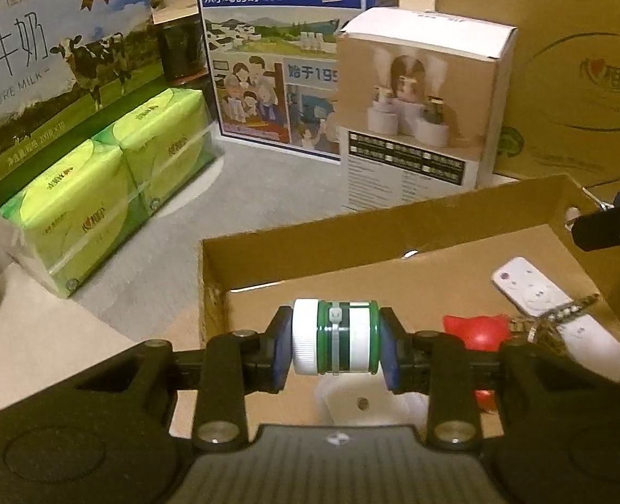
Tell me how far into the scene the point at 4,187 sits, measured from the camera.
(A) 0.525 meters
(B) 0.295 meters
(C) 0.934 meters
(D) 1.662 meters
B
Compared with the point at 69,265, is the point at 206,173 closer to the camera?
(A) Yes
(B) No
B
What's the camera's distance to the point at 215,259?
(A) 0.304 meters
(B) 0.184 meters
(C) 0.111 meters
A
Ranking the point at 144,44 and the point at 32,62 by distance from the camera, which comes out farther?
(A) the point at 144,44
(B) the point at 32,62
A
How far away from the viewer does the point at 505,144 sit?
(A) 0.400 meters
(B) 0.246 meters
A
how far the point at 206,173 from the point at 144,44
(A) 0.083 meters
(B) 0.351 meters
(C) 0.040 meters
(D) 0.170 meters
D
